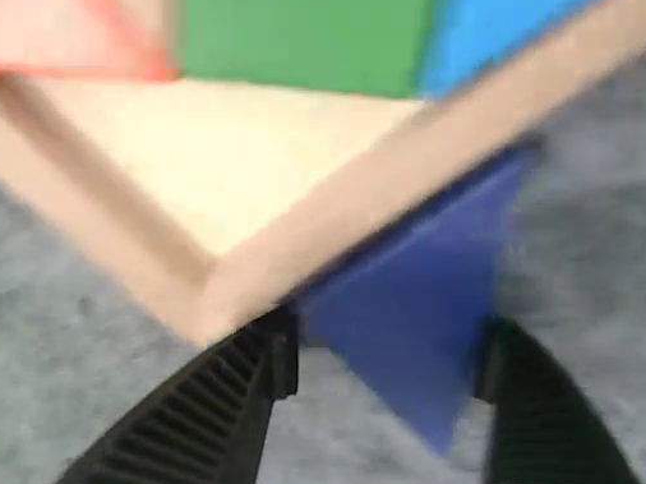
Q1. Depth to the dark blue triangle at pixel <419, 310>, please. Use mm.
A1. 106

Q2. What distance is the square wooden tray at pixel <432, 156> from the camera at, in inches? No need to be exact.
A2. 4

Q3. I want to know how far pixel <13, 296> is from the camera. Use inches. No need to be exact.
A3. 4

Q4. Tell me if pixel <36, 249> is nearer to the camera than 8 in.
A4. Yep

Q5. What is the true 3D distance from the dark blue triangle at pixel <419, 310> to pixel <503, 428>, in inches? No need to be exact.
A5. 1

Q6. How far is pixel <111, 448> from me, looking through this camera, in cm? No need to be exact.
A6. 9

